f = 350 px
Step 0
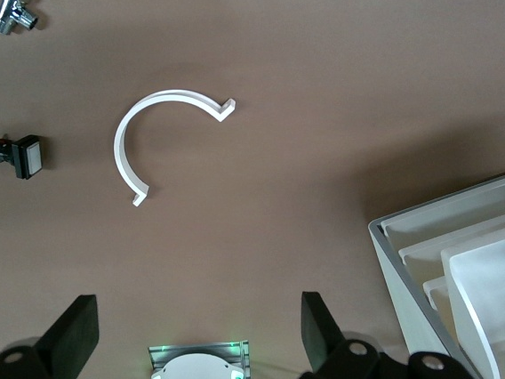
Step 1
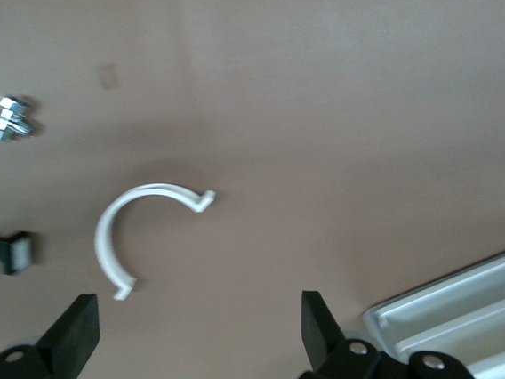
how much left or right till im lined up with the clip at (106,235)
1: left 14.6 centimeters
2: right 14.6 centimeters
1

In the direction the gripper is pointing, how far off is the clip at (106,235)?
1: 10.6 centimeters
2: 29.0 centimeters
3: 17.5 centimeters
2

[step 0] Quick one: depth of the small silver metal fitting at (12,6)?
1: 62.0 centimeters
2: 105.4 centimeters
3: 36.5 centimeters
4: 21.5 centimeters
3

